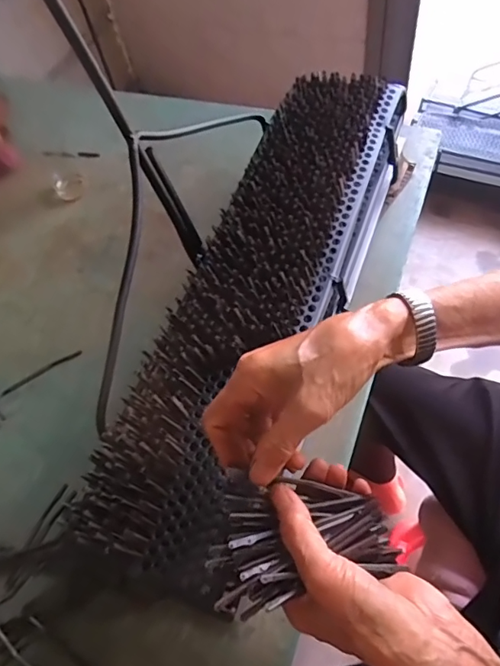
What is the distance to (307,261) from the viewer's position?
47.7cm

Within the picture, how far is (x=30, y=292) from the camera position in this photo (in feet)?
2.149

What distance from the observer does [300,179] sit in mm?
536

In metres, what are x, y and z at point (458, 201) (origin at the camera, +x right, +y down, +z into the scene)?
(0.638, -0.404, 1.537)

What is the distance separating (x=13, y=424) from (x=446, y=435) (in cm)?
47.5

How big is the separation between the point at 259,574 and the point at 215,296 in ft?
0.809

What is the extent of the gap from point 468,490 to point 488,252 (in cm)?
107.6

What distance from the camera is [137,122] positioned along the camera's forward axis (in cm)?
83.4

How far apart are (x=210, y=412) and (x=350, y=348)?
10.1 cm

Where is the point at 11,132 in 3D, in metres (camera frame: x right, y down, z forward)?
(-0.400, -0.336, 0.859)

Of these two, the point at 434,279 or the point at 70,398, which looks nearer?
the point at 70,398

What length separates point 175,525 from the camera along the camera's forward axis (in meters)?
0.380

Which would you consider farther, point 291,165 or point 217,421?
point 291,165

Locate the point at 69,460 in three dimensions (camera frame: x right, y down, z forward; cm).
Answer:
(-18.7, 13.2, 52.1)

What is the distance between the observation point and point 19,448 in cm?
53.2

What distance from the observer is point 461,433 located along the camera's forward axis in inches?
21.44

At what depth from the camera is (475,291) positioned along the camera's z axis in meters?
0.346

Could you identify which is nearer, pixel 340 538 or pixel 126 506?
pixel 340 538

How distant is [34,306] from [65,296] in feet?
0.131

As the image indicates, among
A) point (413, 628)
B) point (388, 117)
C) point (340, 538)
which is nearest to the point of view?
point (413, 628)

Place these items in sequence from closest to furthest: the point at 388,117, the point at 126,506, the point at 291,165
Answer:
1. the point at 126,506
2. the point at 291,165
3. the point at 388,117

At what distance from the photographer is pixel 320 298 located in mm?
475

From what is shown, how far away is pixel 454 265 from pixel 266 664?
1271 millimetres
